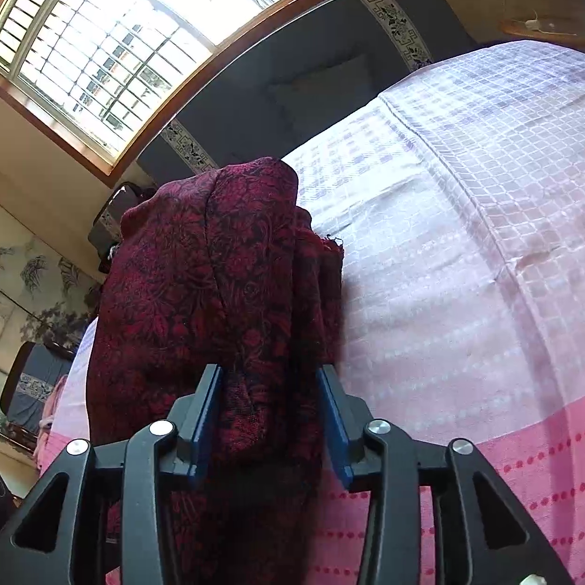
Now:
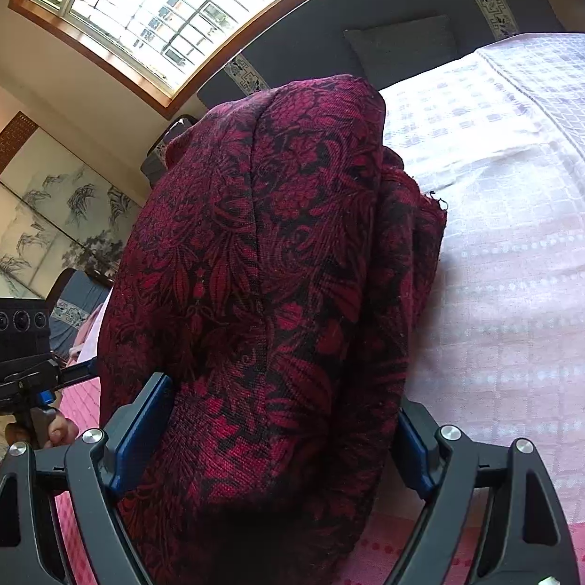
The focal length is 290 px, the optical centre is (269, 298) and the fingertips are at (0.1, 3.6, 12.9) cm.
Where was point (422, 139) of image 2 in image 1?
[328, 190]
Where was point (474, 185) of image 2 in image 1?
[366, 221]
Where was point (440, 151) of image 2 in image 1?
[342, 198]
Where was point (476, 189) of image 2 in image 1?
[367, 225]
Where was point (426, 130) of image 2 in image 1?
[332, 181]
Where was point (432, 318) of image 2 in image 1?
[340, 325]
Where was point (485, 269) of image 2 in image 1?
[374, 283]
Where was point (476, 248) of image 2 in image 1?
[367, 269]
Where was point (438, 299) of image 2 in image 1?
[342, 312]
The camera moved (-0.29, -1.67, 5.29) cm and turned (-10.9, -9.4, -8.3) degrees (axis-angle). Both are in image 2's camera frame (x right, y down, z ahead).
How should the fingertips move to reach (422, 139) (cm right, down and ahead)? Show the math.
Same point in image 1: (328, 190)
Lens distortion: too large to triangulate
Depth by eye ~ 19.0 cm
Right of the camera ~ 12.8 cm
Down from the camera ~ -13.2 cm
Offset = (right, down, depth) - fingertips = (12.8, -13.2, 19.0) - (0.1, 3.6, 12.9) = (12.7, -16.8, 6.1) cm
Between the fingers? no
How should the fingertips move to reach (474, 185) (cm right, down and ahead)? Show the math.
Same point in image 1: (366, 221)
Lens distortion: too large to triangulate
Depth by eye ~ 13.4 cm
Right of the camera ~ 12.6 cm
Down from the camera ~ -6.9 cm
Offset = (right, down, depth) - fingertips = (12.6, -6.9, 13.4) - (0.1, 3.6, 12.9) = (12.5, -10.5, 0.5) cm
Between the fingers? no
